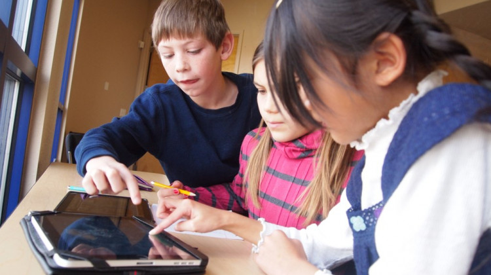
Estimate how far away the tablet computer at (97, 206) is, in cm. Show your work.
Endpoints: (59, 201), (151, 211)
Physical span ≈ 19.8 cm
Apparent span = √((151 - 59)² + (211 - 201)²) = 93 px
Focal length ≈ 360 px
Depth = focal length × physical span / apparent span = 360 × 19.8 / 93 = 76.6 cm
